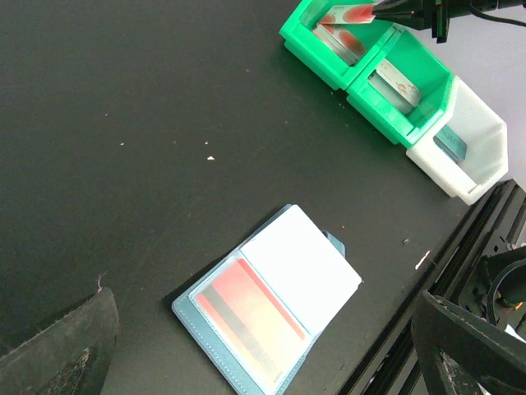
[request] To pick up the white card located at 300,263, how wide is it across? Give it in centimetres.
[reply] 9.5 cm
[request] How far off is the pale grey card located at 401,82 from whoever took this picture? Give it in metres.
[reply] 0.525 m
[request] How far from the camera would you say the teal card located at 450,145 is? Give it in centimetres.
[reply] 53.0 cm
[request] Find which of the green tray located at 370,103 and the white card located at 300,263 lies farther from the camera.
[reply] The green tray
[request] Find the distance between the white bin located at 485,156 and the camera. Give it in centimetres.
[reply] 49.0 cm
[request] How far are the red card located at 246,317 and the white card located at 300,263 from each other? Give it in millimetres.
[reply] 68 mm
